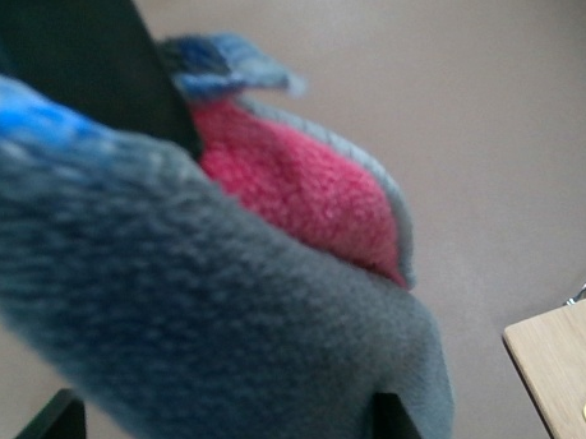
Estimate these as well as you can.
- the wooden cutting board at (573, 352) left or right of hand: right
- the wooden cutting board ahead of fingertips along the gripper's pointing direction: 0.251 metres
- jaw alignment to the cloth at (239, 346): right 0.005 metres, then up 0.040 metres
